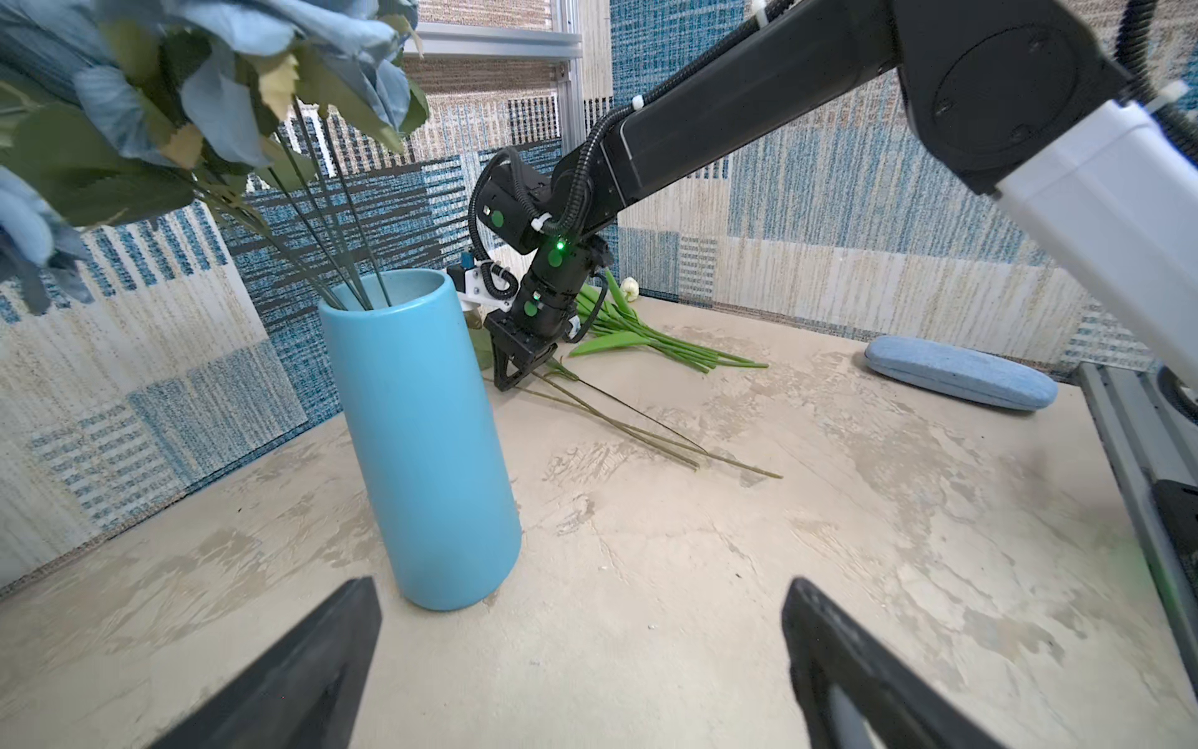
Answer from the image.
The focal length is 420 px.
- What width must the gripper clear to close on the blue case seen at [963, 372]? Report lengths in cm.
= 5.3
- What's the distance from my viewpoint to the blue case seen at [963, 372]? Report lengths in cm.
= 44.2
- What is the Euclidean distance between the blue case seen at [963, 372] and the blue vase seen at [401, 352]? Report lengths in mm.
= 548
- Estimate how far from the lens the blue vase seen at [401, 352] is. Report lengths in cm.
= 22.1
